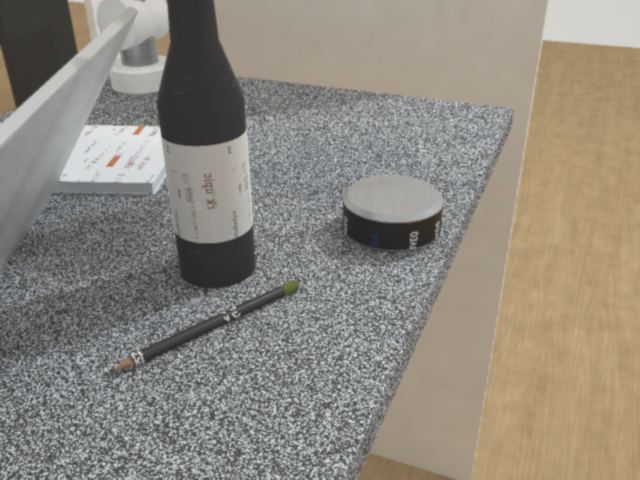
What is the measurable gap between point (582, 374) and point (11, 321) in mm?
1529

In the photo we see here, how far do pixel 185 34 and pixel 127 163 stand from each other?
0.281 metres

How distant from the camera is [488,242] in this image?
43.40 inches

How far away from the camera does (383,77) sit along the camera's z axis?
1.035 m

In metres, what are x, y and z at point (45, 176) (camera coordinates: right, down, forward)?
(-0.211, -0.049, 0.504)

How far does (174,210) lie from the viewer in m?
0.475

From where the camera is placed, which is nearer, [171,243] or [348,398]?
[348,398]

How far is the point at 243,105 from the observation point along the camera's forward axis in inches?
17.72

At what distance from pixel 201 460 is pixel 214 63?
0.244 metres

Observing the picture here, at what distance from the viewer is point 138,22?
847mm

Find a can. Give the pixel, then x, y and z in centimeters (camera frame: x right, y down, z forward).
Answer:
[392,213], at (5.8, -2.1, 52.3)

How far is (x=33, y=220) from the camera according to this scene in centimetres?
58.1

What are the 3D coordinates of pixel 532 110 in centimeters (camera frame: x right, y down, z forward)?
(109.6, -66.8, 338.8)

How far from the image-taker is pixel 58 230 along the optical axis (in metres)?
0.575

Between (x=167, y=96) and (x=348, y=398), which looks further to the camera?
(x=167, y=96)

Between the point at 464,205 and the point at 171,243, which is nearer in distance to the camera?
the point at 171,243

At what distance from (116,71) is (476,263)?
65.3cm

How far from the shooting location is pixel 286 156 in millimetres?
712
